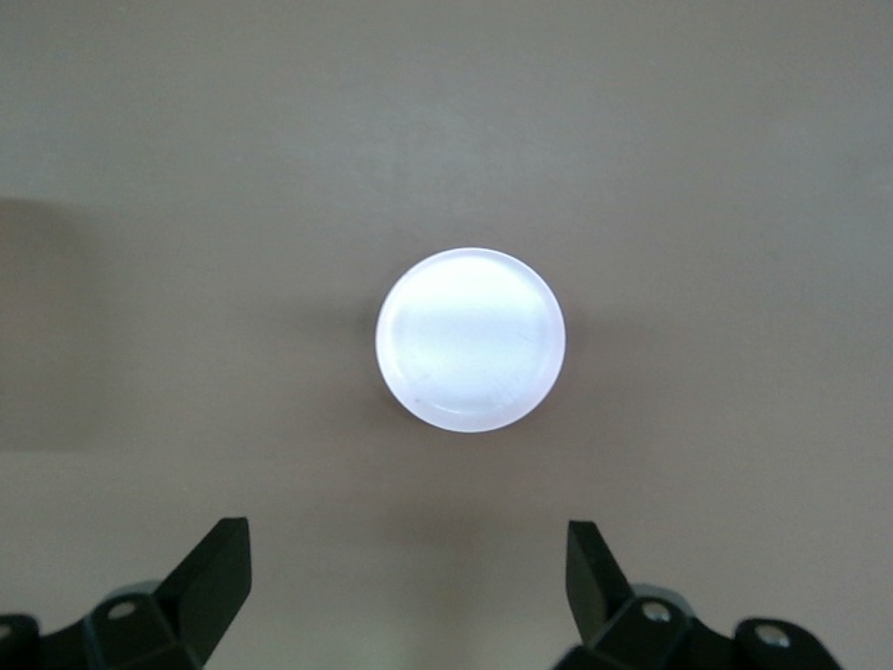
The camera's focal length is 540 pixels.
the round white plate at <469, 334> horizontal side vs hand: Right.
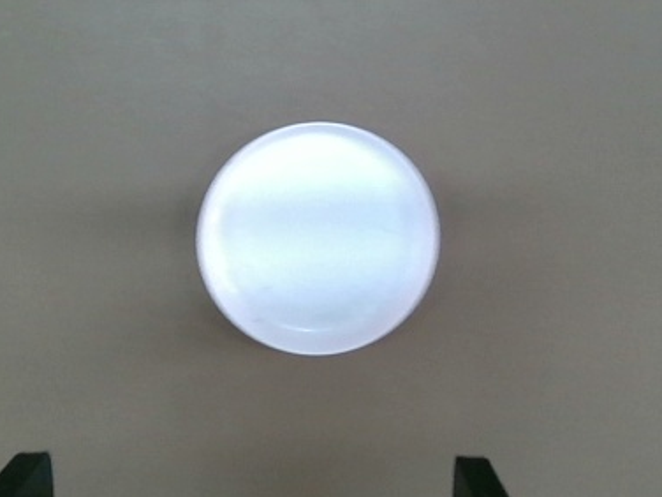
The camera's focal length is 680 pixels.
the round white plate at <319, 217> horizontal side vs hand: Right.
